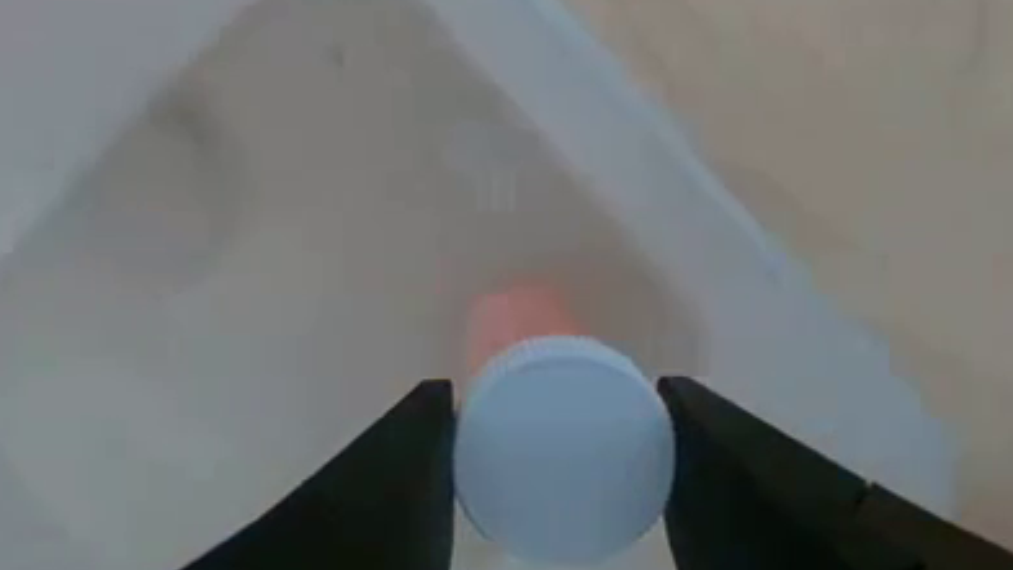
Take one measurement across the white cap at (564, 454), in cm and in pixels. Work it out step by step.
True size ≈ 2.7 cm
Opposite edges: (549, 562), (581, 339)
Size in the image = sqrt((581 - 549)^2 + (562 - 339)^2) = 225 px
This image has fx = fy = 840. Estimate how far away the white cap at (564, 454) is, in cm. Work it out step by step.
Distance from the camera = focal length * true size / size in the image = 840 * 2.7 / 225 = 10.1 cm
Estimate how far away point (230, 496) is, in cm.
16.5
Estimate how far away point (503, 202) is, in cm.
15.4
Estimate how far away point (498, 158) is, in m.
0.153
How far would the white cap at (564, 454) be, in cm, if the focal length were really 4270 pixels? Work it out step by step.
Distance from the camera = focal length * true size / size in the image = 4270 * 2.7 / 225 = 51.2 cm
